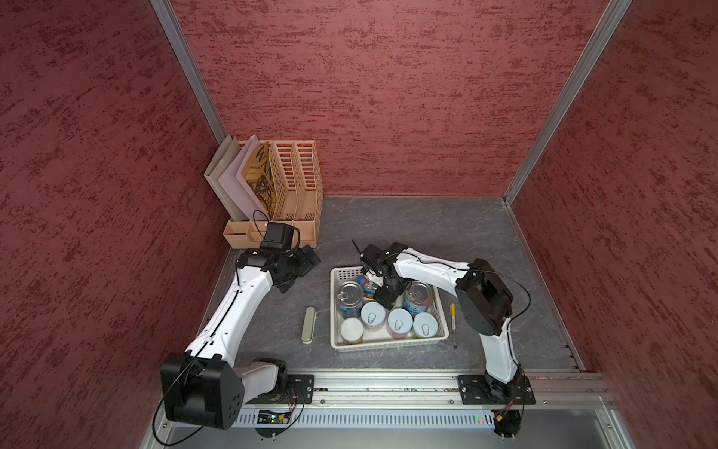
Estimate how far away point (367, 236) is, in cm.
110.1
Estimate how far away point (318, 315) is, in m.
0.886
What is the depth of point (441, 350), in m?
0.825
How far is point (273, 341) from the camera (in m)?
0.841
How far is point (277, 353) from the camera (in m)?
0.818
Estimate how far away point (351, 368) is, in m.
0.795
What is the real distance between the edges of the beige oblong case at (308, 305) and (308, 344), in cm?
11.2
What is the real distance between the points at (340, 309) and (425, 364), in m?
0.298
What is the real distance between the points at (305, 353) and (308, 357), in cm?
1.4
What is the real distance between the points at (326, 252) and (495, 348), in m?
0.657
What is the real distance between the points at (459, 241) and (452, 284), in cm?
58.6
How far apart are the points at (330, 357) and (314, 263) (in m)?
0.297
